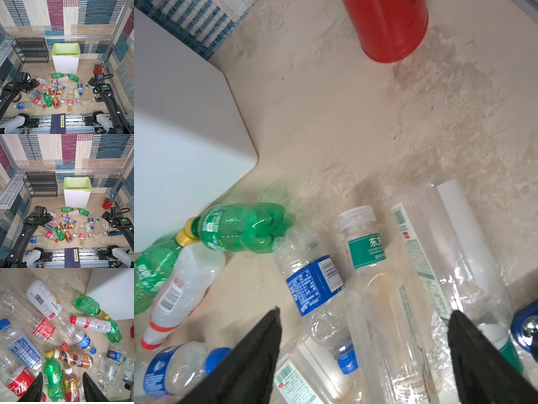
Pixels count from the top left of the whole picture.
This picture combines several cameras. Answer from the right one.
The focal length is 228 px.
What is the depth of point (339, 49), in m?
0.33
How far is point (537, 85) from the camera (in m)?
0.24
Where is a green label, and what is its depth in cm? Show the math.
Position in the image: (367, 252)
Edge pixels: (350, 255), (382, 246)
Apparent size = √((382 − 350)² + (255 − 246)²) = 33 px
Real size ≈ 3.4 cm
Depth = focal length × real size ÷ apparent size = 228 × 3.4 ÷ 33 = 23.5 cm
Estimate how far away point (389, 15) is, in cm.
23.4
